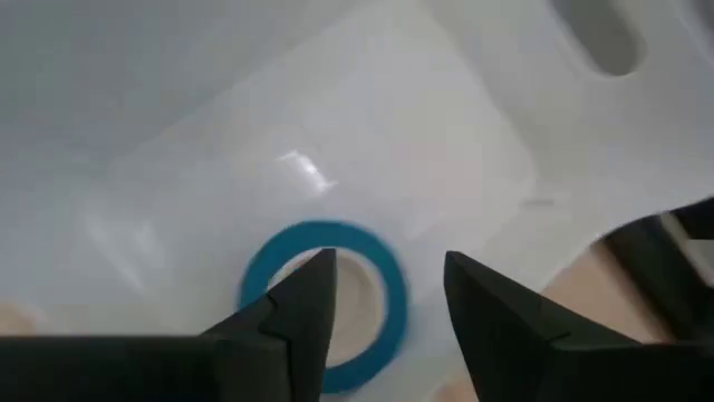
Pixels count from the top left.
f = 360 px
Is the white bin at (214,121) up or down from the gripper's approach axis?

up

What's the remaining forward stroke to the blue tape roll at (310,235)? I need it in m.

~0.021 m

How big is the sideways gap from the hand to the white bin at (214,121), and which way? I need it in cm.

left: 7.1 cm

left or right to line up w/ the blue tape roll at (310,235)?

left

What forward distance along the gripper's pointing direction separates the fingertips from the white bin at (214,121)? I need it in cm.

~5.8 cm

